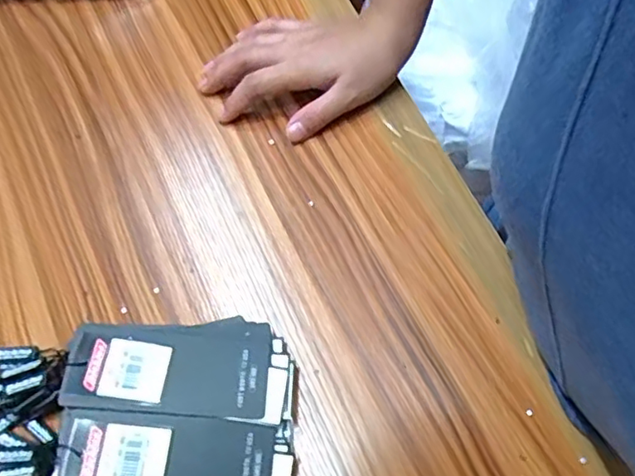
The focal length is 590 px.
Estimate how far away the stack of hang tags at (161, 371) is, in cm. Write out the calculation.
Edges: (67, 356), (292, 374)
True size: about 13.5 cm
Apparent size = sqrt((292 - 67)^2 + (374 - 356)^2) = 226 px
Depth = focal length * true size / apparent size = 590 * 13.5 / 226 = 35.2 cm
